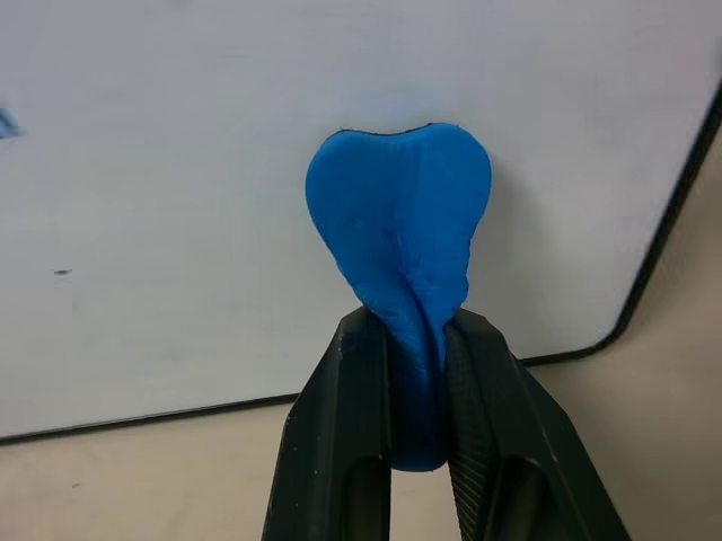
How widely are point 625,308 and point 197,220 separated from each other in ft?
0.417

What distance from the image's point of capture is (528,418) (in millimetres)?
64

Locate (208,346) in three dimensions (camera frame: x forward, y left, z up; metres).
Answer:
(0.127, 0.042, -0.022)

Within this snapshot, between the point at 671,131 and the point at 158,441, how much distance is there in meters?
0.171

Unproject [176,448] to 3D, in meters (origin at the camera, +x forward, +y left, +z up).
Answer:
(0.148, 0.060, -0.060)

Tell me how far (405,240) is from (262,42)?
44 mm

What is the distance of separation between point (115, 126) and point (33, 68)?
0.049 feet

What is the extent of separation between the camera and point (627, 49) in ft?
0.277

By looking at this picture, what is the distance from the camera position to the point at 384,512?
0.064 metres

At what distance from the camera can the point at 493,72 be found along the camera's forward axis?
8.6 cm

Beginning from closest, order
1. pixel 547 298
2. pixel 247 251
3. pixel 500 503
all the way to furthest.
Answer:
1. pixel 500 503
2. pixel 247 251
3. pixel 547 298

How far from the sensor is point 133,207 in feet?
0.314

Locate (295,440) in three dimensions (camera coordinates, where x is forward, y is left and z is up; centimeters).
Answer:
(6.4, 0.9, -2.4)

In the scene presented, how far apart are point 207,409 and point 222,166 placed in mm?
96

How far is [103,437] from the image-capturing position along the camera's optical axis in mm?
153

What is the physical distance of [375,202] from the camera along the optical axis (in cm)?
8.4

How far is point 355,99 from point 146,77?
0.127 ft

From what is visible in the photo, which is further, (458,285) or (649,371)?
(649,371)

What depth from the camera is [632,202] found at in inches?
4.25

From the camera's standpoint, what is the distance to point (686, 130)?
9.7 cm

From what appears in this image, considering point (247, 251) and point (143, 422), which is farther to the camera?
point (143, 422)

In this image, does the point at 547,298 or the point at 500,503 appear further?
the point at 547,298

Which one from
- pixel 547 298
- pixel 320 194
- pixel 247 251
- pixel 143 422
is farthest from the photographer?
pixel 143 422
